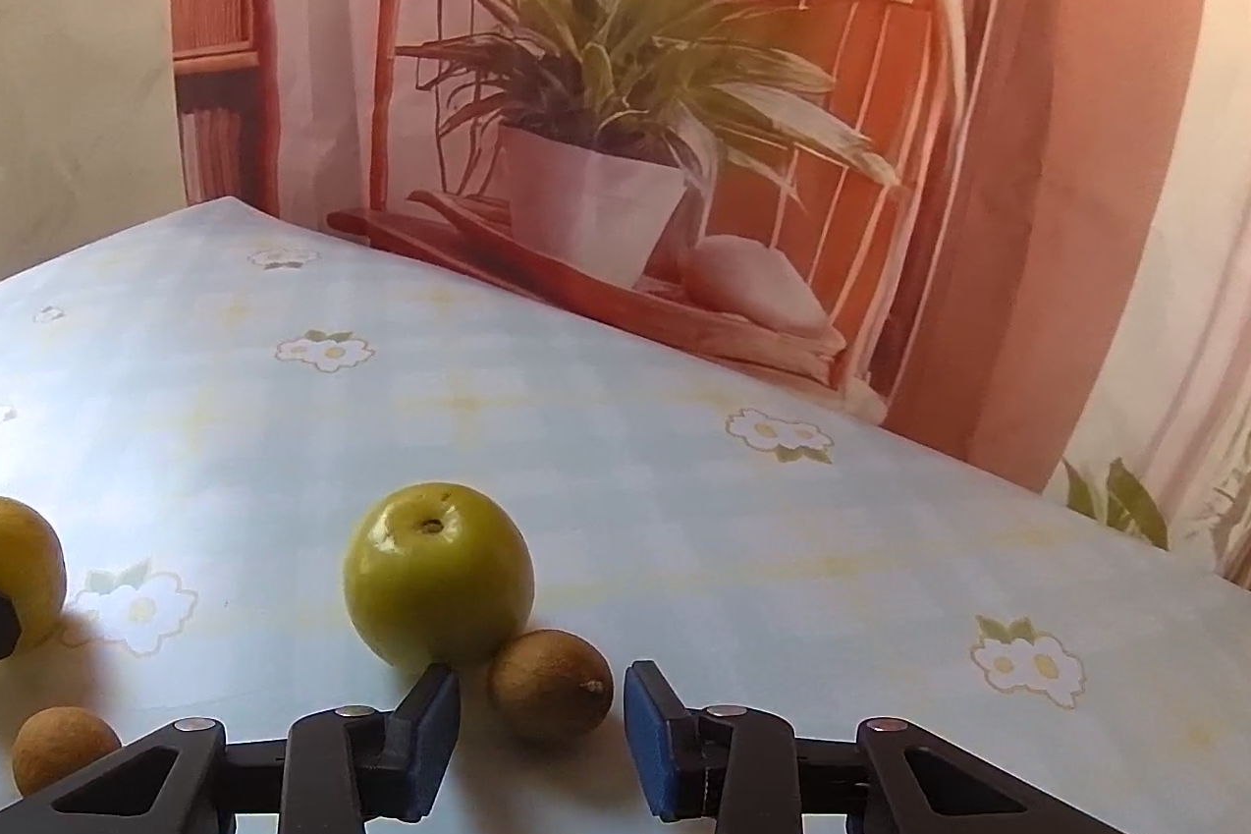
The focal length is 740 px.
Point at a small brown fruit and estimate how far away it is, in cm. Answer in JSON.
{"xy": [549, 685], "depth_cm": 15.8}
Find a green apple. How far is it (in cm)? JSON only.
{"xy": [439, 574], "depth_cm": 16.3}
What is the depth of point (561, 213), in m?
0.450
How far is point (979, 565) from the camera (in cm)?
23.2
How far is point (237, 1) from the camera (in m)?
0.502
